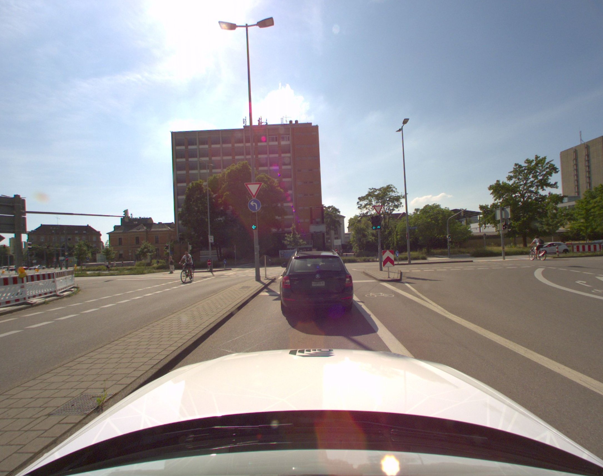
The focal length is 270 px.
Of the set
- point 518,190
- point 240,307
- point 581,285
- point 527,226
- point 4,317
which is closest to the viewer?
point 240,307

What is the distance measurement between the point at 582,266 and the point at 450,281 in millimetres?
7827

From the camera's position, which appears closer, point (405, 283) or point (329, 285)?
point (329, 285)

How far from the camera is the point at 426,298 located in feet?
25.3

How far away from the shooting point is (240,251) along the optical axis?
207 ft

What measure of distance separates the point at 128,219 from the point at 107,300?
1912cm

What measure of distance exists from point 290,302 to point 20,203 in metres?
22.9

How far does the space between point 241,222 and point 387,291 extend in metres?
43.8

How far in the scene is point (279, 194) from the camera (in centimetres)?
5453

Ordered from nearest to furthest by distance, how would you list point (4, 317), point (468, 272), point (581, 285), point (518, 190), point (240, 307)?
point (240, 307), point (4, 317), point (581, 285), point (468, 272), point (518, 190)

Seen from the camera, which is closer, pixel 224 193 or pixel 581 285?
pixel 581 285

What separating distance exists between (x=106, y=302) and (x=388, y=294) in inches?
378

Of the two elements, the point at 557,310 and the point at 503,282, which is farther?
the point at 503,282

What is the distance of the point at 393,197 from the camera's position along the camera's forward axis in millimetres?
66995

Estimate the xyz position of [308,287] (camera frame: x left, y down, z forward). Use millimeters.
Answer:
(-150, 1023, 5636)

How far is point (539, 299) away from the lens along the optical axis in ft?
23.1

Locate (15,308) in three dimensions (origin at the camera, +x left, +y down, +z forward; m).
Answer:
(9.55, 2.33, 9.16)

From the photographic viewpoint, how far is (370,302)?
24.5 feet

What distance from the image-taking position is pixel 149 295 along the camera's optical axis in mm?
10823

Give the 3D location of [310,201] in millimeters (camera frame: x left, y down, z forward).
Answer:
(-2666, -10303, 78912)

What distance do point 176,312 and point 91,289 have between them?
1247cm

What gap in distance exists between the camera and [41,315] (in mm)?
7792

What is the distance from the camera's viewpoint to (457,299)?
7532mm
